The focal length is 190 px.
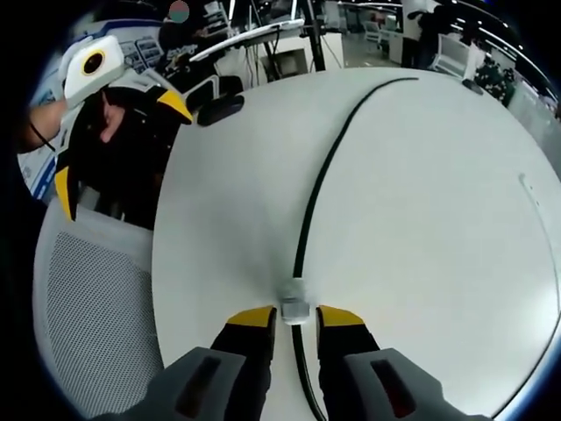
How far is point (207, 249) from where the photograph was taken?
16.7 cm

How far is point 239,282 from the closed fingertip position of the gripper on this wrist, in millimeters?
50

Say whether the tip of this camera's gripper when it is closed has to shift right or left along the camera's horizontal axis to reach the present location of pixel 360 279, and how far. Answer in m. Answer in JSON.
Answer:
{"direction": "right", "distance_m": 0.050}

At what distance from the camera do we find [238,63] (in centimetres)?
115.1

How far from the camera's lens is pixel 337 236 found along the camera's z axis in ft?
0.490

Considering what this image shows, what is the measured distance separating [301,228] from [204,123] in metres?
0.283

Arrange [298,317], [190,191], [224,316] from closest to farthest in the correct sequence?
[298,317], [224,316], [190,191]

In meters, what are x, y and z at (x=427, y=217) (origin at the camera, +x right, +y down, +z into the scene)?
(0.129, 0.000, 0.138)

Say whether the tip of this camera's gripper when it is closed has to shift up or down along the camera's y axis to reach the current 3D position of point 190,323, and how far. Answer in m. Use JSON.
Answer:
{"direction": "down", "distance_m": 0.034}

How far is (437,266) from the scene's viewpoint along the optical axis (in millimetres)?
116

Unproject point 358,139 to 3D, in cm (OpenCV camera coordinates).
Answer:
(8.6, -9.7, 20.2)

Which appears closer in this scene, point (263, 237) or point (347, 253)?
point (347, 253)

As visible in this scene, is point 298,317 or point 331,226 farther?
point 331,226

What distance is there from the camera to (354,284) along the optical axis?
12.7cm

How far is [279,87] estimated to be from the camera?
328 millimetres

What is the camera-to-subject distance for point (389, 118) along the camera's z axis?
0.216 metres

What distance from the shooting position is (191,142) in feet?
0.921

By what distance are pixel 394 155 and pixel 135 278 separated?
366mm

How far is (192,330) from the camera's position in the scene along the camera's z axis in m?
0.129

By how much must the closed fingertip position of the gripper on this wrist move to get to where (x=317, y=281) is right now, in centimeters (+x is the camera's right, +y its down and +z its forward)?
(1.8, -1.3, 0.9)

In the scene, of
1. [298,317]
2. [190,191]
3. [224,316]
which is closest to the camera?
[298,317]

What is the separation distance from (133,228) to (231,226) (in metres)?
0.183

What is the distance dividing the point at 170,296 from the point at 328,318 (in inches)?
6.19

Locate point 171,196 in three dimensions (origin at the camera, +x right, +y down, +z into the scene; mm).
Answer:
(-163, -30, 219)

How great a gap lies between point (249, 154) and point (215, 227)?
0.103 meters

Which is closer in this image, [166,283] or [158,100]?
[158,100]

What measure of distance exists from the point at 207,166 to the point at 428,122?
34.4 centimetres
